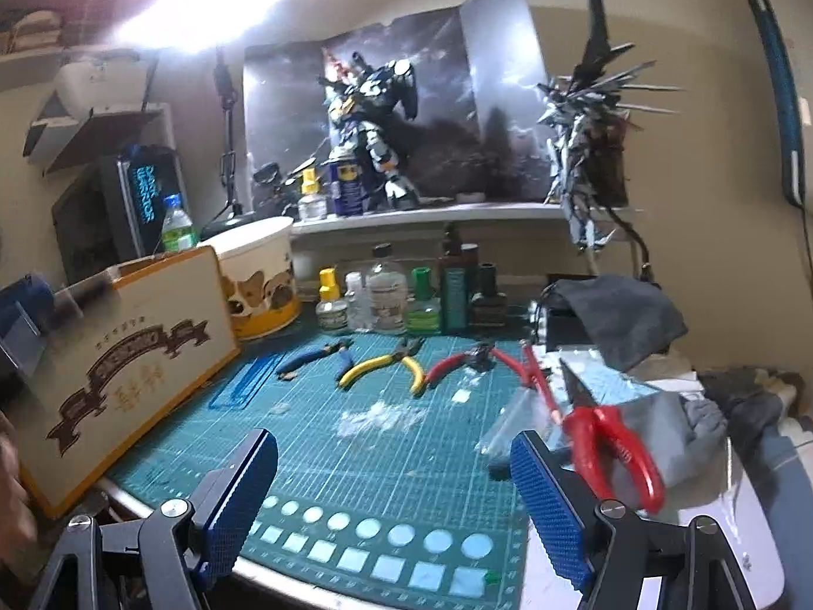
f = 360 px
What width must the gripper clear to close on the bottle at (386, 283)? Answer in meters.
=> 0.049 m.
I'd like the distance from the camera to the cardboard box at (125, 365). Answer in meters.
=> 0.286 m.
Longest side of the bottle at (386, 283) — how long? Answer in meters.
=> 0.112 m.
Work out how far the robot model at (363, 94) is from the camera's viewpoint. Answer in meters.
=> 0.432 m.
